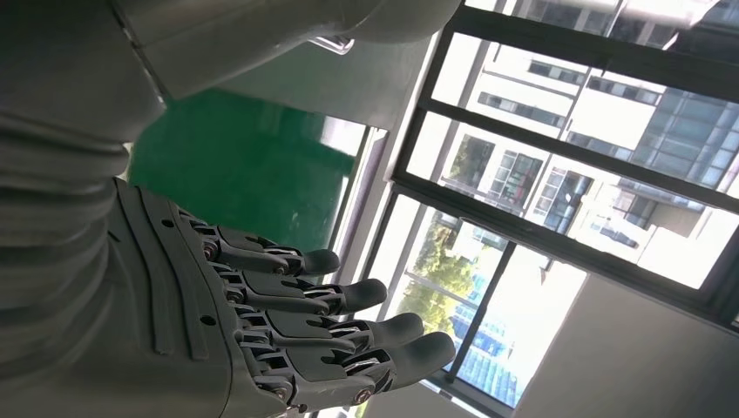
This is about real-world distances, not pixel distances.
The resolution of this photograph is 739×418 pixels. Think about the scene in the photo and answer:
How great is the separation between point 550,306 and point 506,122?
1.202 meters

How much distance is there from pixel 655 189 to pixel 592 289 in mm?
662

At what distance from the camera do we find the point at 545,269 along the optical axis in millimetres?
2358

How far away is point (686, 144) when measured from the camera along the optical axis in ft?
6.604

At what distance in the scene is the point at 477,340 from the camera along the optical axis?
2.587 metres

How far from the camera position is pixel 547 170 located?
2.320m

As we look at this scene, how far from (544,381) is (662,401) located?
58.3 cm

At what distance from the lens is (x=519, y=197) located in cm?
239.1

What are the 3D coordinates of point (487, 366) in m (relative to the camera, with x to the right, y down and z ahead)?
(0.815, 1.049, 2.567)

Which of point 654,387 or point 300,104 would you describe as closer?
point 300,104

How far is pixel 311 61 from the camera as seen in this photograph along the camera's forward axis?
473 millimetres

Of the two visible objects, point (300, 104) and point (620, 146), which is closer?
point (300, 104)

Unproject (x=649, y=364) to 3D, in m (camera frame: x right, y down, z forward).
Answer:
(1.537, 0.827, 2.033)

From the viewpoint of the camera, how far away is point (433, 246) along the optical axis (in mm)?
2668

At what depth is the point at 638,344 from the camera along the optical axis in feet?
6.741

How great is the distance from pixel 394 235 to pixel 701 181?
180.9 cm

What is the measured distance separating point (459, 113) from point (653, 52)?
1.077 m

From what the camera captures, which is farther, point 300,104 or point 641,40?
point 641,40

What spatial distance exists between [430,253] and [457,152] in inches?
28.80

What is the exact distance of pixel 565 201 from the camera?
2.285 metres

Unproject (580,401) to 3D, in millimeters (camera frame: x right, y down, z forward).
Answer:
(1232, 1092, 2162)
